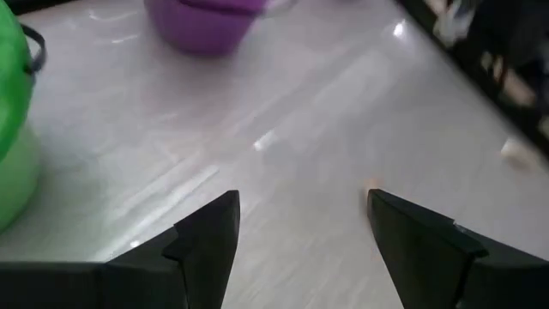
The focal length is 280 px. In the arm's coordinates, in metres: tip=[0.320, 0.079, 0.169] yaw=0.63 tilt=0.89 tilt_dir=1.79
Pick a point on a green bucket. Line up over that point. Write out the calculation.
Green bucket: at (20, 65)
Spot straight below the gripper: (204, 254)
Offset right in the image ≈ -0.115 m
Offset up in the image ≈ 0.055 m
Image right, in the arm's axes = (cos(yaw), sin(yaw)) = (cos(0.63), sin(0.63)) = (0.808, 0.589)
Image up, in the arm's axes = (-sin(yaw), cos(yaw)) = (-0.589, 0.808)
Move = offset right × image right + offset up × image up = -0.115 × (0.808, 0.589) + 0.055 × (-0.589, 0.808) = (-0.125, -0.023) m
New position = tip + move = (0.320, 0.079) + (-0.125, -0.023) = (0.195, 0.056) m
Distance to move = √((-0.125)² + (-0.023)²) = 0.127 m
Lined up before moving (within 0.02 m)? 0.127 ≥ 0.02, so no
